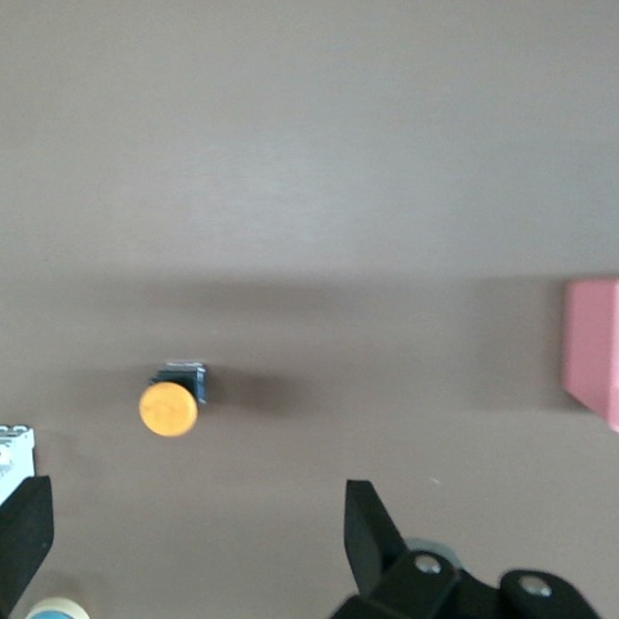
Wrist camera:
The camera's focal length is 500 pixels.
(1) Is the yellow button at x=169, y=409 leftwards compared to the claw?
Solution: yes
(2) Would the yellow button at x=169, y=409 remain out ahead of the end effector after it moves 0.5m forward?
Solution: no
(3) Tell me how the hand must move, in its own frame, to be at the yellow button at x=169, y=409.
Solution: left 0.035m / down 0.032m / forward 0.188m
